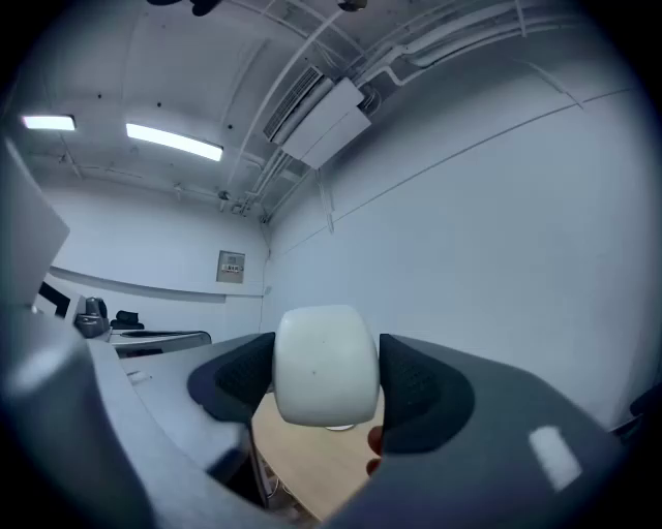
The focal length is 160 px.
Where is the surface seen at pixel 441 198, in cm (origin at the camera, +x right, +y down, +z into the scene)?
(70.6, -40.0, 84.2)

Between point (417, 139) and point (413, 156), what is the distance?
0.559ft

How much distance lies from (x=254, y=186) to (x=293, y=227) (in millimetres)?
829

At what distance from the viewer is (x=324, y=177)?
5.942 feet

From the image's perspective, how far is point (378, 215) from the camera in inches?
46.61

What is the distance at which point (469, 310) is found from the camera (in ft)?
2.159

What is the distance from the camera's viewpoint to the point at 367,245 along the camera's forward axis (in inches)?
48.04

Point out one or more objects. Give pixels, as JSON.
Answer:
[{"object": "tabletop", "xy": [310, 461]}]

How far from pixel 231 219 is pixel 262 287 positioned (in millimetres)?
1258

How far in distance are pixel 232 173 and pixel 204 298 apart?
5.638 feet

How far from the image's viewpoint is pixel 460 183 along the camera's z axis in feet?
2.457

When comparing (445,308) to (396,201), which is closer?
(445,308)

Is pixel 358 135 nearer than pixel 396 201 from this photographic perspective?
No

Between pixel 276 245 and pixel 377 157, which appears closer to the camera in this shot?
pixel 377 157

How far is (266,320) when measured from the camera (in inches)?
91.68

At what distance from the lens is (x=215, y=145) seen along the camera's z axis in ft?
3.470

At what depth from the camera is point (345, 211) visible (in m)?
1.448

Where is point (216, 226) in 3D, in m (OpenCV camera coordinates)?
(-1.804, -0.547, 2.133)
